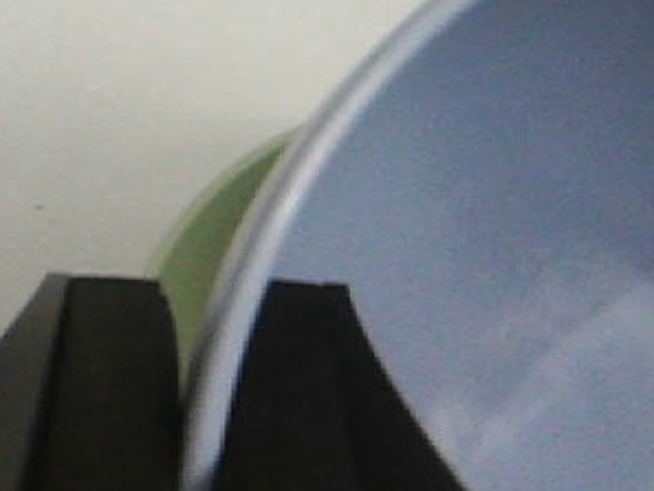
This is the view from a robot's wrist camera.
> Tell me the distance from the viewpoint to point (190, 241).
It's 20.2 cm away.
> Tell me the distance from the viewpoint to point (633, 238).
It's 17.1 cm away.
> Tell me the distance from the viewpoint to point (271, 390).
It's 9.7 cm away.
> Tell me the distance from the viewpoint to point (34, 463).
It's 8.3 cm away.
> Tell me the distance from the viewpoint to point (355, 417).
It's 9.5 cm away.
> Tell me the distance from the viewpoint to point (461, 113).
It's 14.4 cm away.
